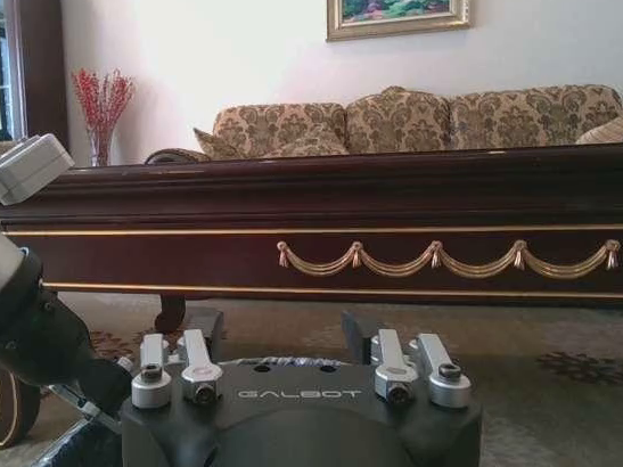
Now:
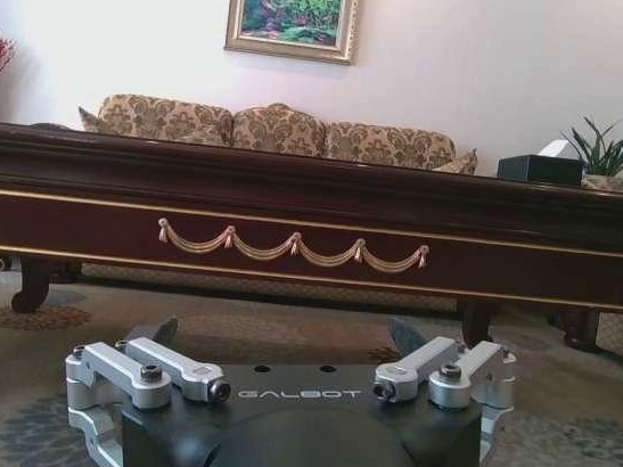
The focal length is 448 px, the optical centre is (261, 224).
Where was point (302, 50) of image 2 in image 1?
[411, 24]
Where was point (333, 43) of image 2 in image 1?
[446, 9]
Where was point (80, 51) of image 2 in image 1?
[190, 74]
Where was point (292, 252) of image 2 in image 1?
[433, 264]
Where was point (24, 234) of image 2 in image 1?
[149, 271]
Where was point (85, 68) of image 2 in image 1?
[197, 89]
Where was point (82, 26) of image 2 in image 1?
[189, 50]
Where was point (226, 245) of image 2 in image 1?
[353, 264]
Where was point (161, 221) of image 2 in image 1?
[279, 245]
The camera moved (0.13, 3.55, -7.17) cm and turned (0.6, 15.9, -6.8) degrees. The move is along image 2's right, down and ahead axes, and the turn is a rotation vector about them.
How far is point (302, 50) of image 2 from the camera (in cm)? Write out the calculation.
Match in image 1: (411, 24)
Lens distortion: small
With the camera's turn undone = (411, 24) rotated by (-0.6, -15.9, 6.8) degrees = (302, 52)
Shift in y = 52 - 50 = 2 px, too small to triangulate
Depth ~ 276.3 cm
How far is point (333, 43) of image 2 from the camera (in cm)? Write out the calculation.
Match in image 1: (446, 9)
Lens distortion: small
With the camera's turn undone = (446, 9) rotated by (-0.6, -15.9, 6.8) degrees = (333, 45)
Shift in y = 45 - 43 = 2 px, too small to triangulate
Depth ~ 276.6 cm
